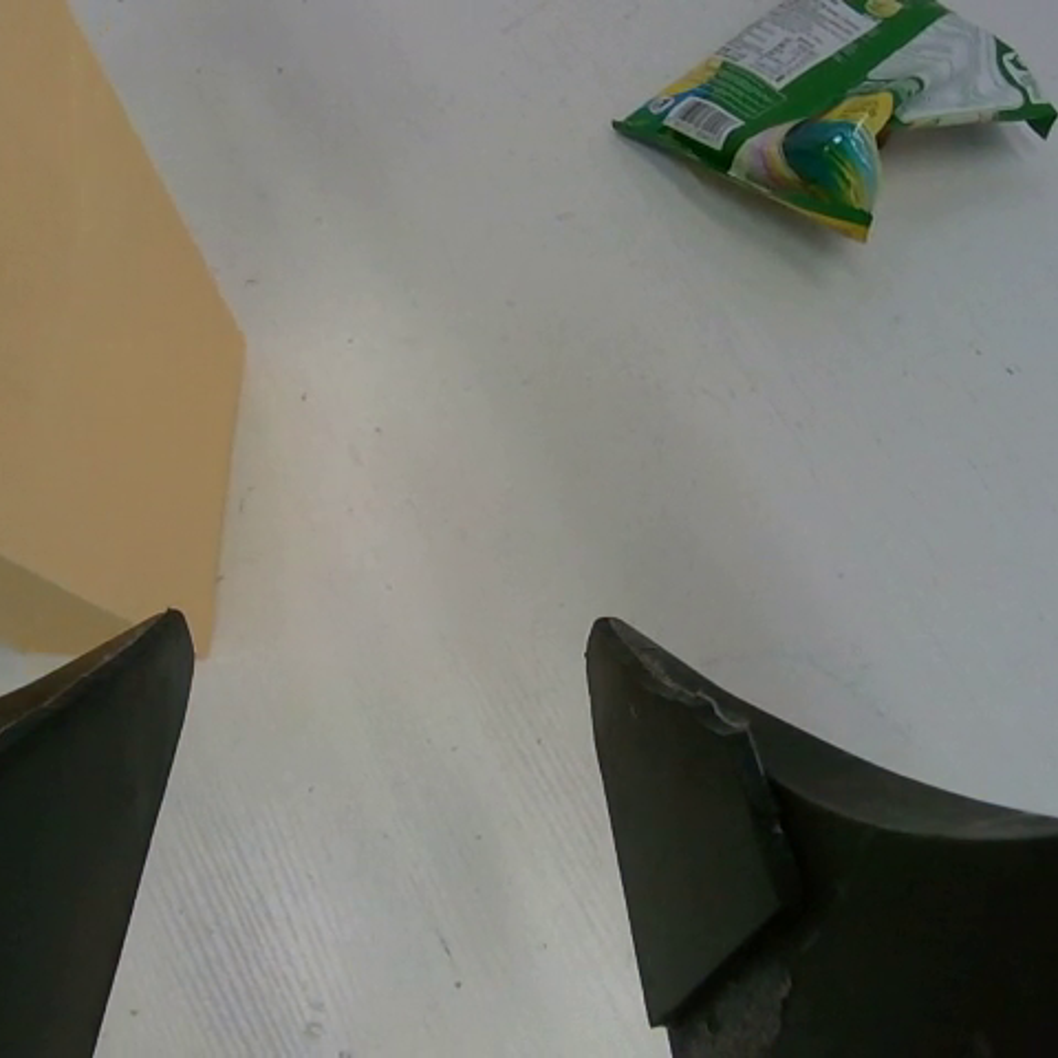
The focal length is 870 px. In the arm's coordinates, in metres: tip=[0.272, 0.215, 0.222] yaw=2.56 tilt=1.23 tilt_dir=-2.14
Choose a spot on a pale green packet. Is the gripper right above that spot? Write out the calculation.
Pale green packet: pixel (787, 111)
Where the gripper would land: (422, 756)
Gap right in the image ≈ 0.162 m
Gap up in the image ≈ 0.274 m
Image right, in the arm's axes = (cos(yaw), sin(yaw)) = (cos(2.56), sin(2.56)) = (-0.836, 0.549)
Image up, in the arm's axes = (-sin(yaw), cos(yaw)) = (-0.549, -0.836)
Move = gap right · image right + gap up · image up = 0.162 · (-0.836, 0.549) + 0.274 · (-0.549, -0.836) = (-0.286, -0.140) m
Target = tip + move = (0.272, 0.215) + (-0.286, -0.140) = (-0.014, 0.075) m
Distance to move = √((-0.286)² + (-0.140)²) = 0.318 m
Lined up (within 0.02 m)? 0.318 ≥ 0.02, so no
